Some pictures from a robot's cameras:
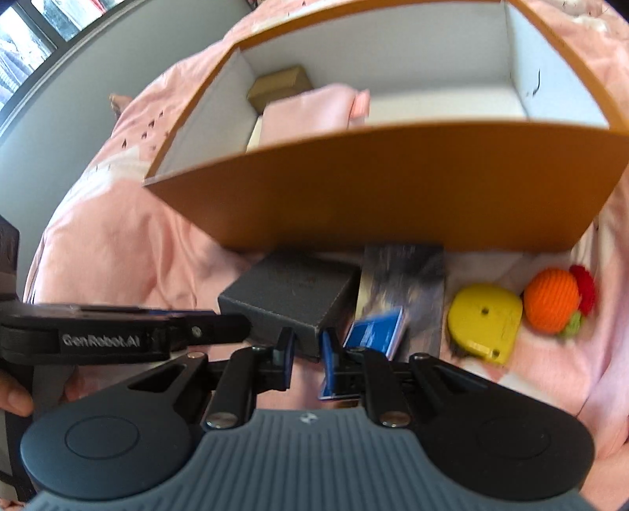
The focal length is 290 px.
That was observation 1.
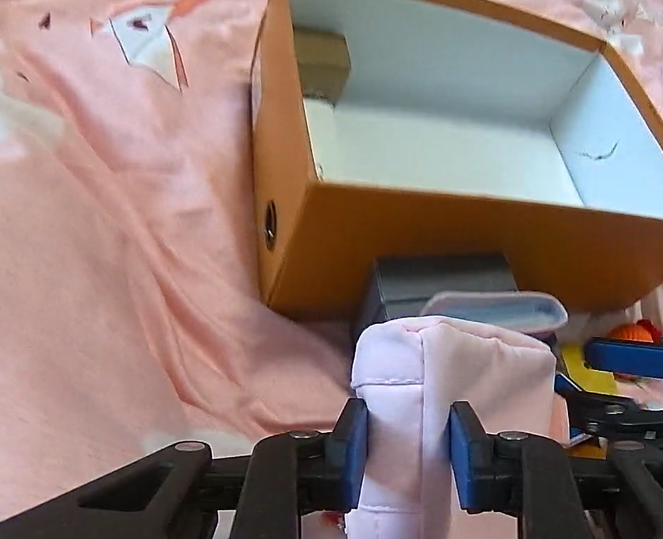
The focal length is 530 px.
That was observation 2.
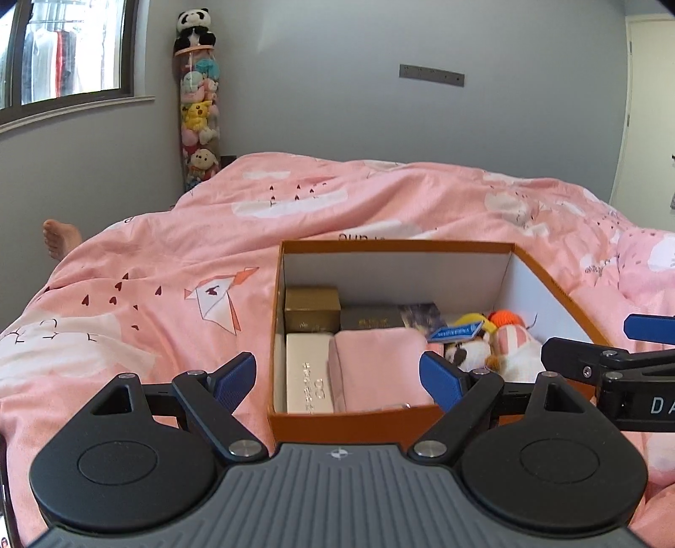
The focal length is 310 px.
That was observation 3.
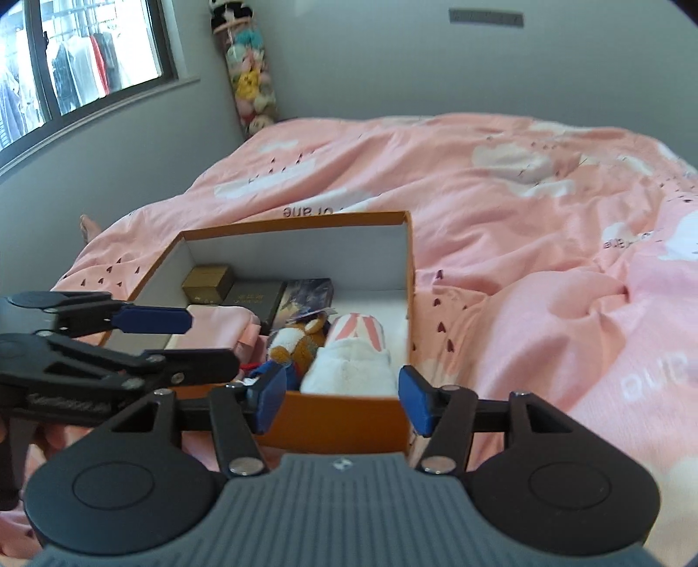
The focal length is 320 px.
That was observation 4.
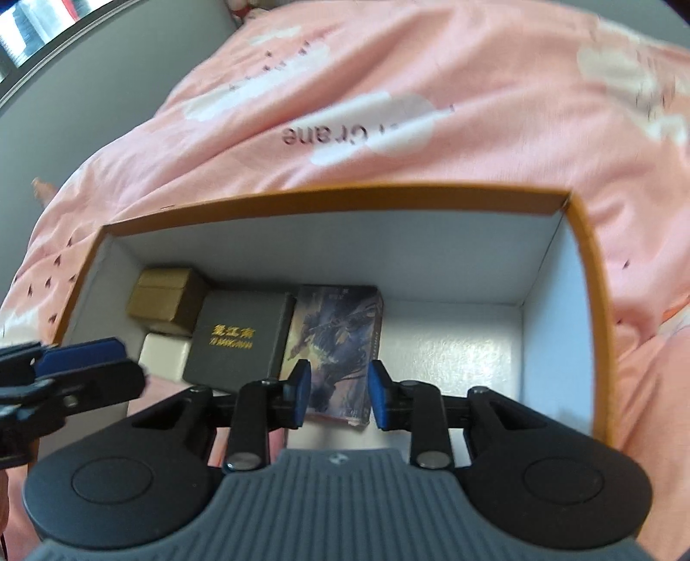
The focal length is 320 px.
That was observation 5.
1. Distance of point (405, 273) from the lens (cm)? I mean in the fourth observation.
39.3 cm
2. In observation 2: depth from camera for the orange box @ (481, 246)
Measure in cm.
25.9 cm
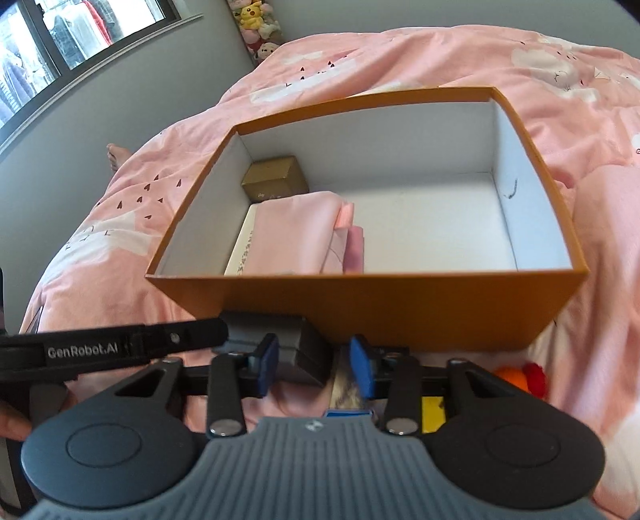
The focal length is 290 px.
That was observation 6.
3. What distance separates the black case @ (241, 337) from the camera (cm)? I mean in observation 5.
21.3 cm
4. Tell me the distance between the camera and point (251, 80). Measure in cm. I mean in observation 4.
172.0 cm
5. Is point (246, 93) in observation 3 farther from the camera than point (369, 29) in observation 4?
yep
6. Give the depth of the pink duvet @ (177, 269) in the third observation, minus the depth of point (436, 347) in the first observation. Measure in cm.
25.6 cm
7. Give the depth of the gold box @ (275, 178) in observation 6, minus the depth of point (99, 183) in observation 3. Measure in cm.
-81.6 cm
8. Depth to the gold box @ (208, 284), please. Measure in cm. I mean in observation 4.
39.8 cm
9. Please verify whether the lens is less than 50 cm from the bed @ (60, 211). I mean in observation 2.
yep
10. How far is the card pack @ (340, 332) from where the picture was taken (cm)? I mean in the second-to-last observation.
20.6 cm
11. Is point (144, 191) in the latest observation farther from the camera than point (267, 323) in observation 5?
yep
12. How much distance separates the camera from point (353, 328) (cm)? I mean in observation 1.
18.2 cm
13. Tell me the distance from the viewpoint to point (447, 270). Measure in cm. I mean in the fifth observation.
17.5 cm
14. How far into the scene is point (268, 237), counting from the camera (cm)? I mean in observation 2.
28.5 cm
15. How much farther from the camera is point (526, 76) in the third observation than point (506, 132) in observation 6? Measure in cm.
128.4 cm
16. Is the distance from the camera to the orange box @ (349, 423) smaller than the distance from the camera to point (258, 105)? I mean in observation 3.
yep
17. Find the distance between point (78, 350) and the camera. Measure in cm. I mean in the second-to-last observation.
13.4 cm
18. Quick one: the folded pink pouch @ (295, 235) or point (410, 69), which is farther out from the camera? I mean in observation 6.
point (410, 69)
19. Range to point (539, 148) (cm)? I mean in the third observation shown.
175.3 cm
